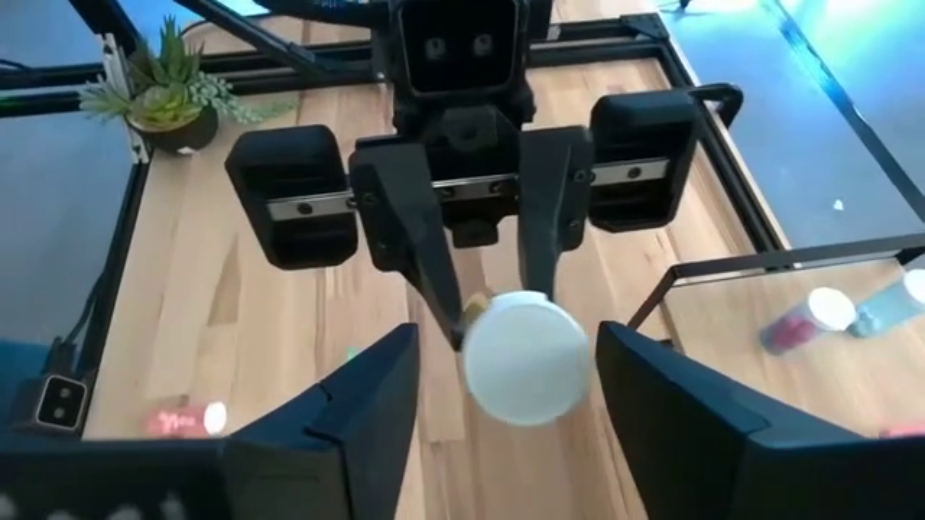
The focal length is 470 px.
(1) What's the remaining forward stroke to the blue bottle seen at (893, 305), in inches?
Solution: 7.1 in.
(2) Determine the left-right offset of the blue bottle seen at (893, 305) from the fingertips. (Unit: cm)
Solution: Right 26.8 cm.
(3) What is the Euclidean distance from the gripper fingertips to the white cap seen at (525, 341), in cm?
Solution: 1.4 cm.
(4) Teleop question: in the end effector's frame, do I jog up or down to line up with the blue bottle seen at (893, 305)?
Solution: Down.
